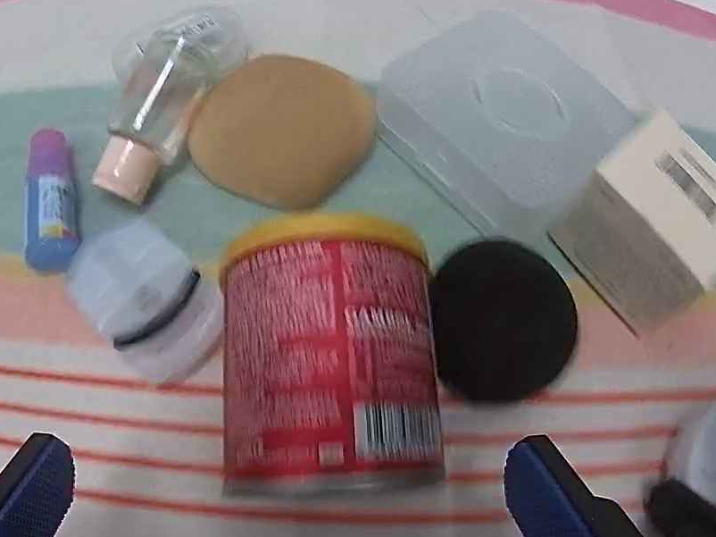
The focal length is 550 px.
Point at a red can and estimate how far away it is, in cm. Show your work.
Pixel: (328, 363)
Endpoints: (328, 214), (334, 489)
Size in pixels = sqrt((334 - 328)**2 + (489 - 214)**2) = 275 px
Real size ~ 5.9 cm
Depth = focal length * real size / size in pixels = 550 * 5.9 / 275 = 11.8 cm
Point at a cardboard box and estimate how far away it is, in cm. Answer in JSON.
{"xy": [656, 226], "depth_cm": 13.3}
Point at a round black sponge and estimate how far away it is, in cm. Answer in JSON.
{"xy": [503, 310], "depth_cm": 16.1}
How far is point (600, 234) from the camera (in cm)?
15.4
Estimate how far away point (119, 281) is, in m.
0.16
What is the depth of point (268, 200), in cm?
18.4
